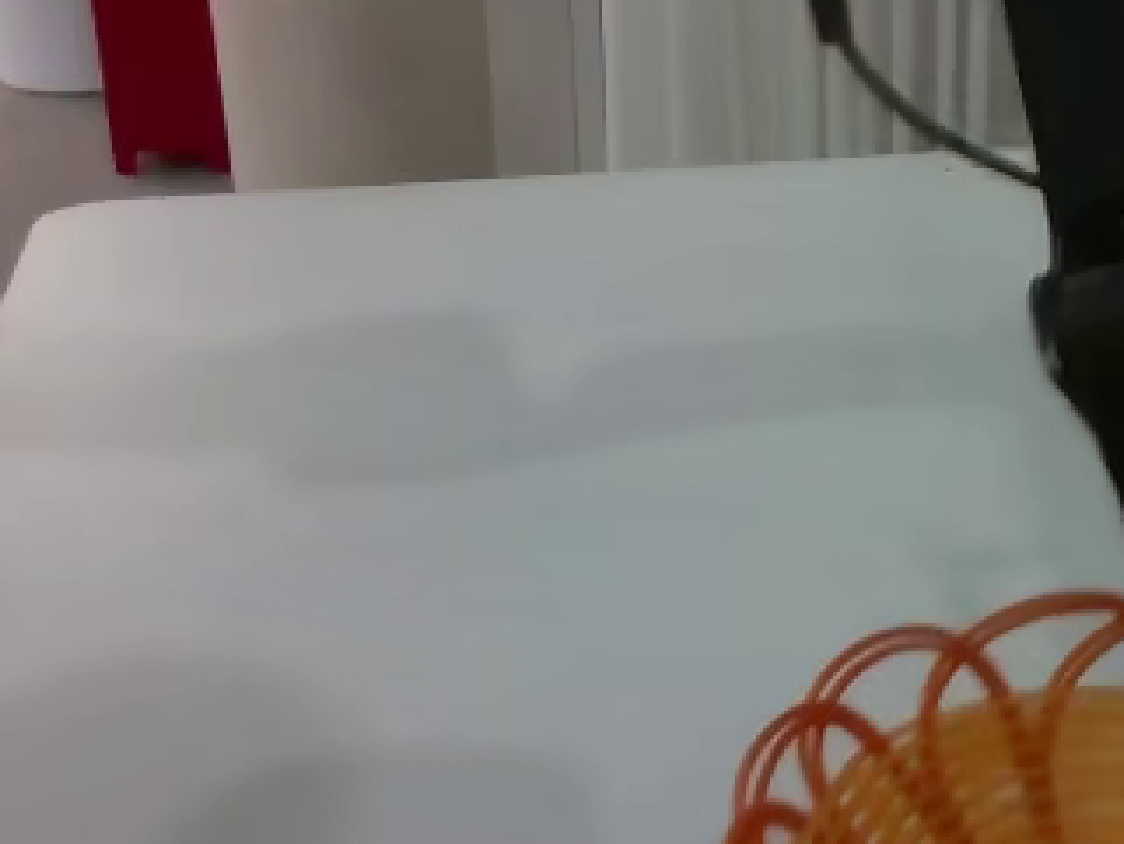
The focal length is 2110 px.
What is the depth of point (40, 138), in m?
3.108
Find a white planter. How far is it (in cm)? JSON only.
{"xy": [355, 75], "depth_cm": 243.0}
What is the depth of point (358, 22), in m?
2.399
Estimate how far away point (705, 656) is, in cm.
49.9
